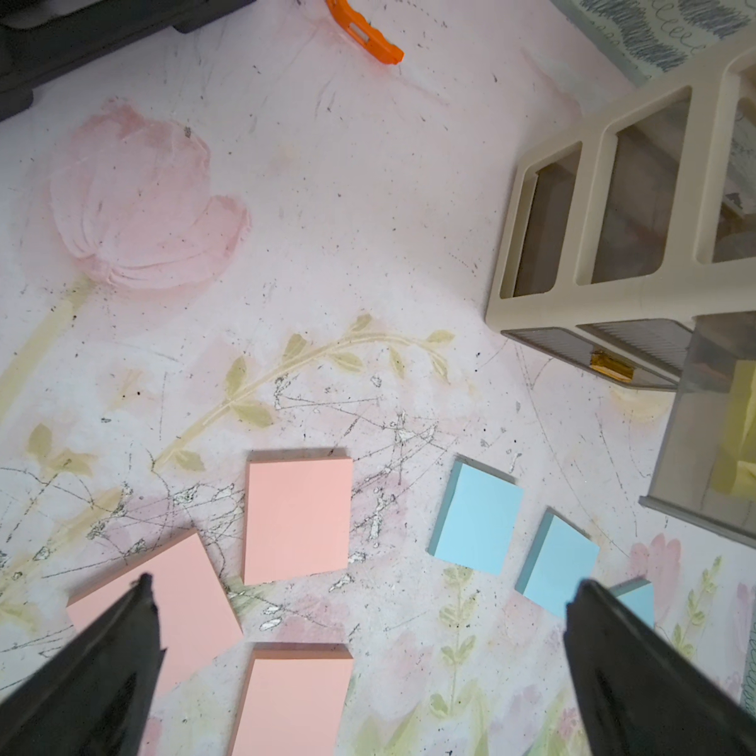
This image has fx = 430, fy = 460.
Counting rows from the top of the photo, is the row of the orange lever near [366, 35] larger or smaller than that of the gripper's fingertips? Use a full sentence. The row number is smaller for the orange lever near [366, 35].
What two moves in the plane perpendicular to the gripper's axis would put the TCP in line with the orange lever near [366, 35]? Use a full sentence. In the gripper frame, pointing the fingers straight at the orange lever near [366, 35] calls for a shift of 2 millimetres to the right and 151 millimetres up.
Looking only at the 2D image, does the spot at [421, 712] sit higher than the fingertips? No.
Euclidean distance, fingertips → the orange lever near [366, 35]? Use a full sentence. Right now, the orange lever near [366, 35] is 353 millimetres from the gripper tips.
